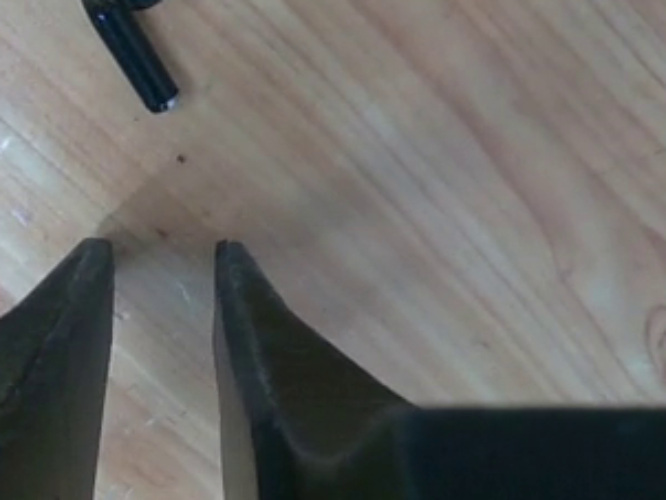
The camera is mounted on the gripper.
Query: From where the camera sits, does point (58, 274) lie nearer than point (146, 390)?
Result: yep
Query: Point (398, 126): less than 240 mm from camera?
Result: yep
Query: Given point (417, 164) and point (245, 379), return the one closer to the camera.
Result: point (245, 379)
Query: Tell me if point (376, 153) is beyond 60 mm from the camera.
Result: yep
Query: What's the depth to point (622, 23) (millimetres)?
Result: 139 mm
